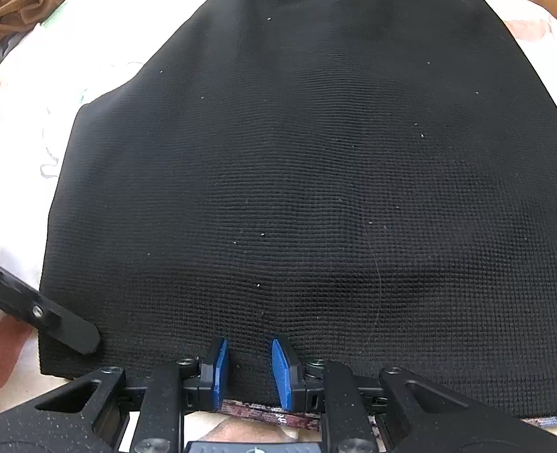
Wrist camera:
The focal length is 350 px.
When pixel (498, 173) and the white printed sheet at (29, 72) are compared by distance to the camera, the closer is pixel (498, 173).
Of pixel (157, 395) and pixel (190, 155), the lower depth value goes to pixel (157, 395).
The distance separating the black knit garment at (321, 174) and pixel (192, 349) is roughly 11.6 centimeters.
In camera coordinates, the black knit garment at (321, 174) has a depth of 19.3 centimeters.
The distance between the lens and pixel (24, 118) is 31.3 centimeters.
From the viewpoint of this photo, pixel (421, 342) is 14.8 centimeters away.
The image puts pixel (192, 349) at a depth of 14.7 centimeters.
